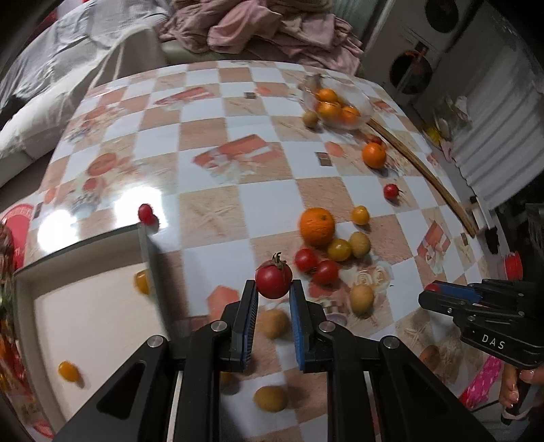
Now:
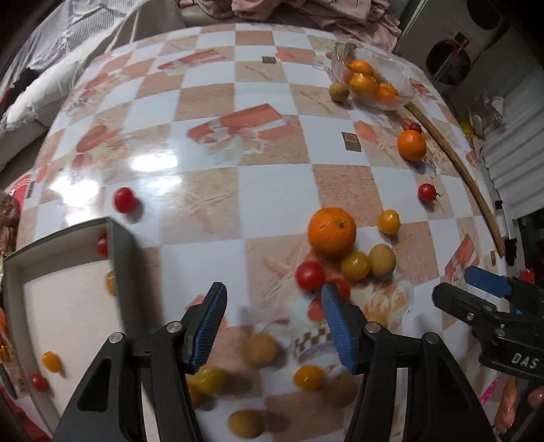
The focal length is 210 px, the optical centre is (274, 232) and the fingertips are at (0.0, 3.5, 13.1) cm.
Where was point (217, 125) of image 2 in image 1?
[216, 153]
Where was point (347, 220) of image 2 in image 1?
[328, 216]
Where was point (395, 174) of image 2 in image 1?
[363, 180]
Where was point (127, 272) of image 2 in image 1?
[154, 273]
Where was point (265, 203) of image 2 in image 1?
[263, 211]
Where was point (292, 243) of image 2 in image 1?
[288, 238]
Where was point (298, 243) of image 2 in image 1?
[292, 238]
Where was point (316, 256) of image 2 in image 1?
[307, 246]
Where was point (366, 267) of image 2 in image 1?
[347, 249]
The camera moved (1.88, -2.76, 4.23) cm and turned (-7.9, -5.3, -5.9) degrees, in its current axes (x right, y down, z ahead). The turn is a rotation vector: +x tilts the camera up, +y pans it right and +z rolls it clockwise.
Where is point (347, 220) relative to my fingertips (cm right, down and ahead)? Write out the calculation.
In image 1: (328, 216)
Lens distortion: small
Corrected for the turn = (328, 216) rotated by (7.9, 5.3, 5.9) degrees = (353, 192)
Disparity in y = 192 − 220 = -28 px
Pixels from centre = 192 − 232 = -40 px
Depth = (focal length × move down − pixels from centre × move ahead) / disparity = (210 × (-2.76) − (-40) × 4.23) / (-28) = (-579.6 − (-169.2)) / (-28) = -410.4 / (-28) = 14.7 cm
Right of the camera ≈ 5.4 cm
Down from the camera ≈ -0.8 cm
From the fingertips = (right, down, depth) − fingertips = (5.4, -0.8, 14.7) − (0.0, 3.5, 13.1) = (5.4, -4.3, 1.6) cm
Between the fingers? no
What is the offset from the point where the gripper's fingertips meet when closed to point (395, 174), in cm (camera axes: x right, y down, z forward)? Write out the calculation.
In image 1: (363, 180)
Lens distortion: too large to triangulate
Depth by eye ≈ 19.5 cm
Right of the camera ≈ 13.3 cm
Down from the camera ≈ -6.3 cm
From the fingertips = (right, down, depth) − fingertips = (13.3, -6.3, 19.5) − (0.0, 3.5, 13.1) = (13.3, -9.8, 6.4) cm
Between the fingers? no
